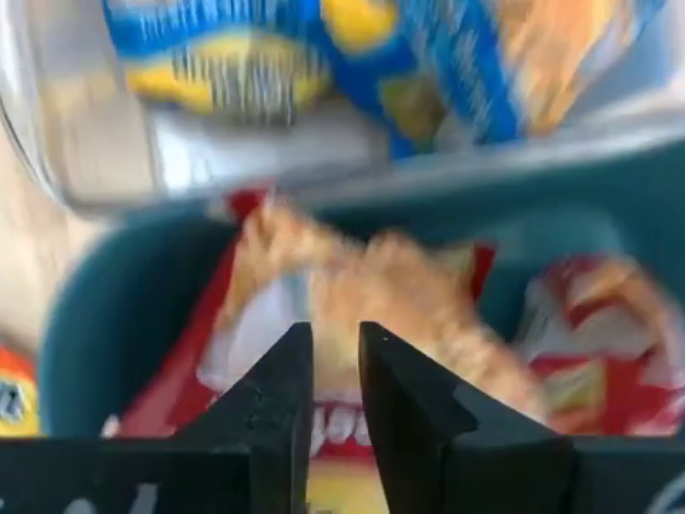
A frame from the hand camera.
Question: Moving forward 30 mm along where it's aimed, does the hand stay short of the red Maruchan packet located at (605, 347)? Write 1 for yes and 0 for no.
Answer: 1

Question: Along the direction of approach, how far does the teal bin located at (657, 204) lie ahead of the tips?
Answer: It's 102 mm.

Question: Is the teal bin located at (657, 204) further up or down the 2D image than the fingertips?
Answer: In the 2D image, the teal bin located at (657, 204) appears further up.

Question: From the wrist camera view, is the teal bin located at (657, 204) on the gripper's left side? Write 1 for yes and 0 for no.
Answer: 0

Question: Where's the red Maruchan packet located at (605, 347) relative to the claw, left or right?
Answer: Right, that's it.

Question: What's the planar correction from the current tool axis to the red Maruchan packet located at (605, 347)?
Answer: It's 103 mm right and 34 mm down.

